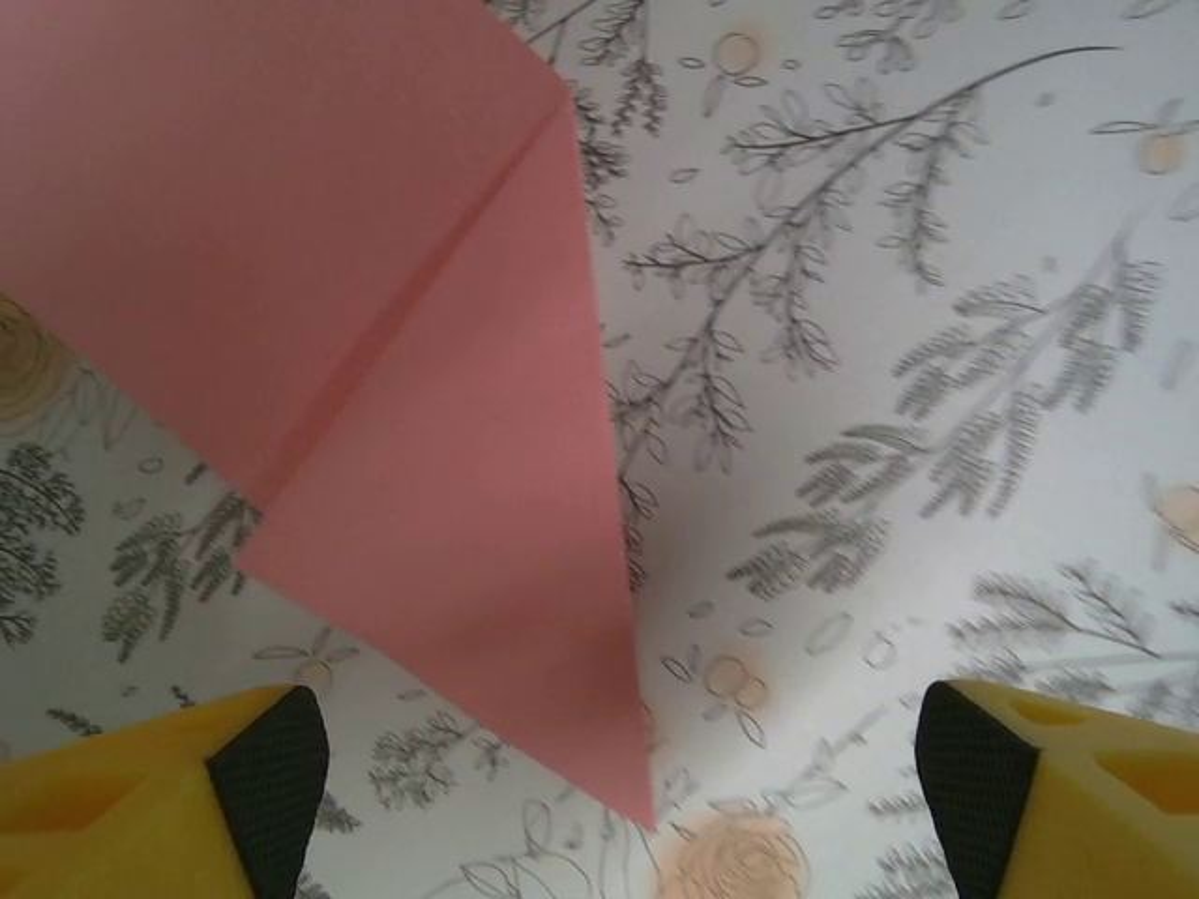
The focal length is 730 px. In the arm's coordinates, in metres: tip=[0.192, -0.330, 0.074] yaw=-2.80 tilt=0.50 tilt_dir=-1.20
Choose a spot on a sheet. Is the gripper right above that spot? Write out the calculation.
Sheet: pixel (896, 266)
Where the gripper would land: (622, 635)
Gap right in the image ≈ 0.058 m
Gap up in the image ≈ 0.075 m
Image right, in the arm's axes = (cos(yaw), sin(yaw)) = (cos(-2.80), sin(-2.80)) = (-0.942, -0.335)
Image up, in the arm's axes = (-sin(yaw), cos(yaw)) = (0.335, -0.942)
Move = gap right × image right + gap up × image up = 0.058 × (-0.942, -0.335) + 0.075 × (0.335, -0.942) = (-0.030, -0.090) m
New position = tip + move = (0.192, -0.330) + (-0.030, -0.090) = (0.162, -0.420) m
Distance to move = √((-0.030)² + (-0.090)²) = 0.095 m
Lined up (within 0.02 m)? 0.095 ≥ 0.02, so no
